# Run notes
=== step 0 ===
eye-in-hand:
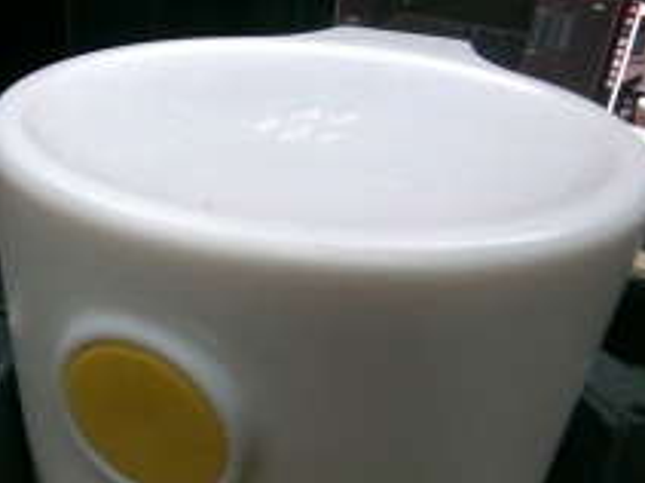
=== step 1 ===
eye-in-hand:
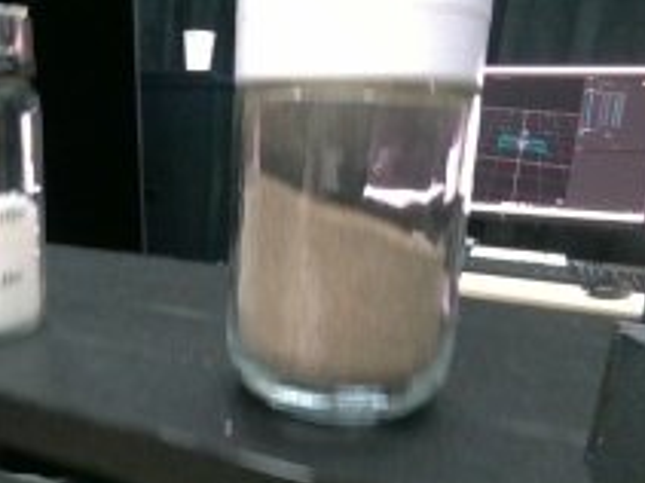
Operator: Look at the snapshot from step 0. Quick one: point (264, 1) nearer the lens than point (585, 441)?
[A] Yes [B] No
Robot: B
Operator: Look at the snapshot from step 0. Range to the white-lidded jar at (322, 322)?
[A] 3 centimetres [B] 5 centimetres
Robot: B
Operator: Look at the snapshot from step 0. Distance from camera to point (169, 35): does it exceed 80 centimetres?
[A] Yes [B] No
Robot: A
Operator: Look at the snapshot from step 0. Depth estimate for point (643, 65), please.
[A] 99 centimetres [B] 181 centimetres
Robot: B
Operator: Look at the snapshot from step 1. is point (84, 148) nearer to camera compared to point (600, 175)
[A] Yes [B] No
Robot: A
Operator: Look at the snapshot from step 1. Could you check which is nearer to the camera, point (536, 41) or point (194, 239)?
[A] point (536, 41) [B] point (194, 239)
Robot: B
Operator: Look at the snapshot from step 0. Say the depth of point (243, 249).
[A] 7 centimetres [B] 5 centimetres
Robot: B
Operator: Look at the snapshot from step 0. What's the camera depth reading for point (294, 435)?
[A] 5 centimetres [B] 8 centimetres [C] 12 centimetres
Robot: A
